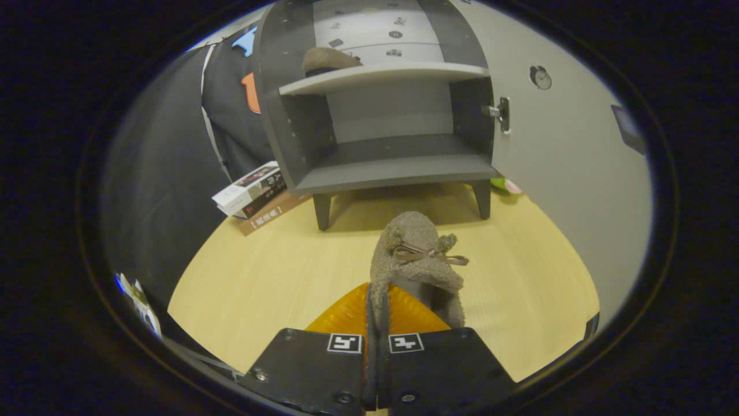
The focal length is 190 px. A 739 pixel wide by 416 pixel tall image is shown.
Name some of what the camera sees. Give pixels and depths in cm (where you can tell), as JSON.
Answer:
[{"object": "grey shoe cabinet", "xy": [381, 167], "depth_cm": 31.6}, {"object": "black cloth wall", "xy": [173, 173]}, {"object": "grey-brown suede shoe", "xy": [418, 254]}, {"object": "matching shoe", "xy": [328, 59]}, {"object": "wooden floor", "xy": [277, 271], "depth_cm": 29.9}]

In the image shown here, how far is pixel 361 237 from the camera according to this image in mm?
345

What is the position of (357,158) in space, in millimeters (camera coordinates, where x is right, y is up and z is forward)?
(-37, 136, 373)

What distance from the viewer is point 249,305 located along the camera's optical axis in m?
0.235

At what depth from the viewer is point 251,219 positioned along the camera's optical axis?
40.5cm

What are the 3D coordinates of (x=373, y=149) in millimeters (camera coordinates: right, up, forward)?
(-3, 168, 400)

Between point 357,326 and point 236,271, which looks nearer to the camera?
point 357,326

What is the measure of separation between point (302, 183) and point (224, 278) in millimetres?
296

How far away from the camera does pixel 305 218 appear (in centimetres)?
42.8

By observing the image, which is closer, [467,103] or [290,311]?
[290,311]

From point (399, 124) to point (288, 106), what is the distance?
0.298 m

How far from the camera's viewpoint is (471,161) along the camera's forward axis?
0.945 feet

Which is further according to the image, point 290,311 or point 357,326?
point 290,311

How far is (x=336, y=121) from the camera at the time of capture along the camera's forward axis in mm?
448

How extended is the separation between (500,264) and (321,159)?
0.423 meters

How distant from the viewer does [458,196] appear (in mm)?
401

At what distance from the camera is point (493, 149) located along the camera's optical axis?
23.8 centimetres

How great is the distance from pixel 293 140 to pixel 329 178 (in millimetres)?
102
